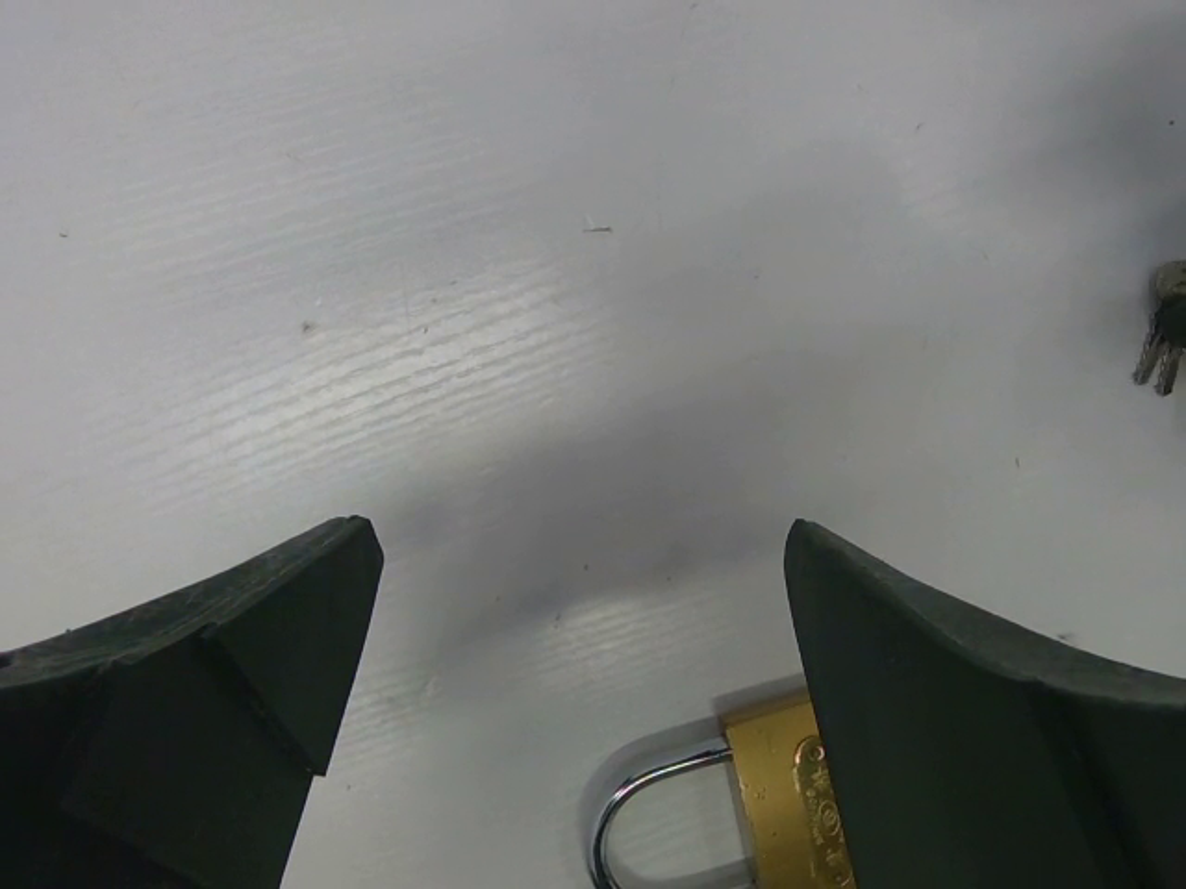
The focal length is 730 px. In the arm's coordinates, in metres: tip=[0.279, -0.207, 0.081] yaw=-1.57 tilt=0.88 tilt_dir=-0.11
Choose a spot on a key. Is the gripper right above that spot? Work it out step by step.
Key: at (1155, 352)
Spot straight below the gripper: (558, 501)
Error right in the picture ≈ 0.201 m
Error up in the picture ≈ 0.049 m
Picture right, in the arm's axes = (cos(yaw), sin(yaw)) = (cos(-1.57), sin(-1.57)) = (0.001, -1.000)
Picture up, in the arm's axes = (-sin(yaw), cos(yaw)) = (1.000, 0.001)
Move = error right · picture right + error up · picture up = 0.201 · (0.001, -1.000) + 0.049 · (1.000, 0.001) = (0.049, -0.201) m
Goal = tip + move = (0.279, -0.207) + (0.049, -0.201) = (0.328, -0.408) m
Distance to move = √(0.049² + (-0.201)²) = 0.207 m
Lined up (within 0.02 m)? 0.207 ≥ 0.02, so no
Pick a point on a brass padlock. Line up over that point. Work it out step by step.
Brass padlock: at (771, 745)
Spot straight below the gripper: (558, 501)
Error right in the picture ≈ 0.064 m
Error up in the picture ≈ -0.074 m
Picture right, in the arm's axes = (cos(yaw), sin(yaw)) = (cos(-1.57), sin(-1.57)) = (0.001, -1.000)
Picture up, in the arm's axes = (-sin(yaw), cos(yaw)) = (1.000, 0.001)
Move = error right · picture right + error up · picture up = 0.064 · (0.001, -1.000) + (-0.074) · (1.000, 0.001) = (-0.074, -0.064) m
Goal = tip + move = (0.279, -0.207) + (-0.074, -0.064) = (0.205, -0.271) m
Distance to move = √((-0.074)² + (-0.064)²) = 0.098 m
Lined up before the move (within 0.02 m)? 0.098 ≥ 0.02, so no
